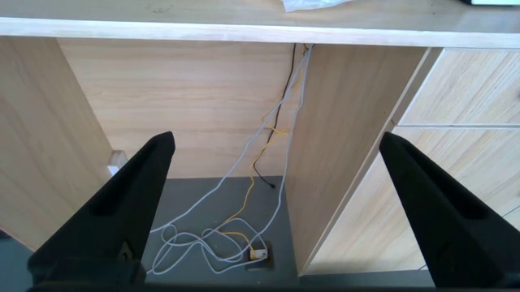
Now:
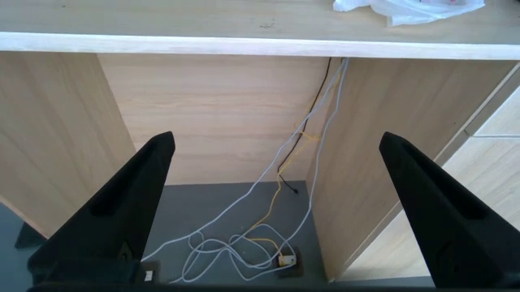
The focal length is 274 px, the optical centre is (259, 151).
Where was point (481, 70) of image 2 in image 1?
[402, 58]
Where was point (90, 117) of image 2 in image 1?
[50, 108]
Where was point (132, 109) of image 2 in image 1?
[101, 101]
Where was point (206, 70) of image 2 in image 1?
[171, 63]
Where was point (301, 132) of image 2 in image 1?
[270, 127]
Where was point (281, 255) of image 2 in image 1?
[252, 249]
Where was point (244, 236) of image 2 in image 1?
[217, 230]
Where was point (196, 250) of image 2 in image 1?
[168, 243]
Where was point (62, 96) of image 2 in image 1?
[13, 85]
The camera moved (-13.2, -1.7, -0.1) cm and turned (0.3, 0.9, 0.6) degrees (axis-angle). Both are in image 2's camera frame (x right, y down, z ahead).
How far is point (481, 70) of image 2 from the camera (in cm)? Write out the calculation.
Same point in image 1: (402, 58)
Lens distortion: small
Without the rotation = (402, 58) rotated by (-0.3, -0.9, -0.6) degrees = (395, 59)
Shift in x = 395 - 481 = -86 px
Pixels from centre = 395 - 259 = 136 px
Depth = (focal length · move right - pixels from centre · move ahead) / shift = (274 · (-13.2) - 136 · (-0.1)) / (-86) = (-3616.8 - (-13.6)) / (-86) = -3603.2 / (-86) = 41.9 cm
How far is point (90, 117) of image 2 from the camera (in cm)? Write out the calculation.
Same point in image 1: (50, 108)
Lens distortion: small
Without the rotation = (50, 108) rotated by (-0.3, -0.9, -0.6) degrees = (43, 111)
Shift in x = 43 - 90 = -47 px
Pixels from centre = 43 - 259 = -216 px
Depth = (focal length · move right - pixels from centre · move ahead) / shift = (274 · (-13.2) - (-216) · (-0.1)) / (-47) = (-3616.8 - 21.6) / (-47) = -3638.4 / (-47) = 77.4 cm
